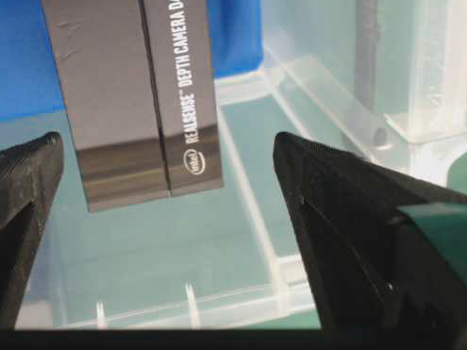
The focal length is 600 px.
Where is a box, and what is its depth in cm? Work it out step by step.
Pixel: (127, 43)
Edges: (53, 57), (207, 29)
Size in pixels = √((207 − 53)² + (57 − 29)²) = 157 px
Physical size ≈ 5.2 cm
Distance from the camera = focal length × physical size / size in pixels = 600 × 5.2 / 157 = 19.9 cm
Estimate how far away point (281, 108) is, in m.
0.290
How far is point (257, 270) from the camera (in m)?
0.215
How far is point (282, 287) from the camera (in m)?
0.208
